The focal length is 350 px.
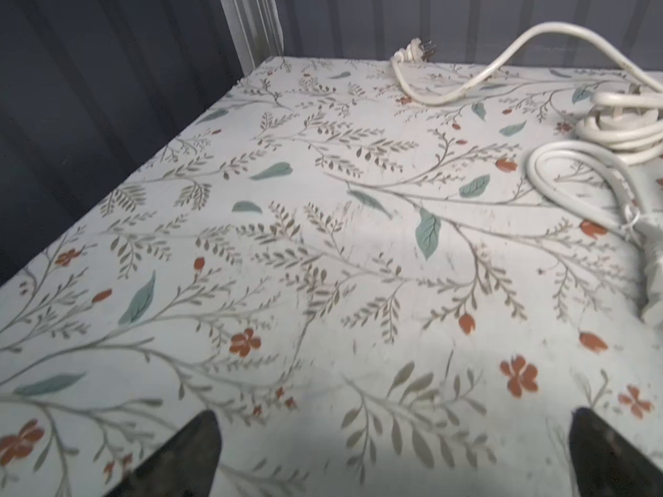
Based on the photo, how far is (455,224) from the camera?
0.679ft

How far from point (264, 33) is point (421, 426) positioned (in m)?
0.468

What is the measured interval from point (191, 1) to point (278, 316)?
354 mm

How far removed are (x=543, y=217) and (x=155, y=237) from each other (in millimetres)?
245

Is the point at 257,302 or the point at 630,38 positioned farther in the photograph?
the point at 630,38

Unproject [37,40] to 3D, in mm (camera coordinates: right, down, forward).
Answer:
(-197, -134, 273)

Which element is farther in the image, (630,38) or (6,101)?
(630,38)

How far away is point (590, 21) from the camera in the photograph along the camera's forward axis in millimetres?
325

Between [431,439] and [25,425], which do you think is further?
[25,425]

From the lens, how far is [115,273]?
0.231 m

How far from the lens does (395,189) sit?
0.239m

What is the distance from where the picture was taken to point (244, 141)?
312 mm

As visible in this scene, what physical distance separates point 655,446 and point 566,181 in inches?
6.15

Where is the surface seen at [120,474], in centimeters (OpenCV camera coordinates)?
(-7.8, 8.0, 15.6)

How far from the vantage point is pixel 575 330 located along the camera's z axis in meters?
0.149

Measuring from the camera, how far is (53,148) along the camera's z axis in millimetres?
293

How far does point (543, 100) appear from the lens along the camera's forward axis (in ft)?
0.941

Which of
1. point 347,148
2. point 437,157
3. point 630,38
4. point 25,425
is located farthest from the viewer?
point 630,38

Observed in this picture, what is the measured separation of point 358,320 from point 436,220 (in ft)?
0.263

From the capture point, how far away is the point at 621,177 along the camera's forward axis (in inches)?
7.96

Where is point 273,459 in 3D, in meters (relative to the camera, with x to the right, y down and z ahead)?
(-0.021, 0.076, 0.146)

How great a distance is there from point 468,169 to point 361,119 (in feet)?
0.375

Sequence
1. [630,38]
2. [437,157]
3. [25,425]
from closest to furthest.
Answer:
[25,425] → [437,157] → [630,38]
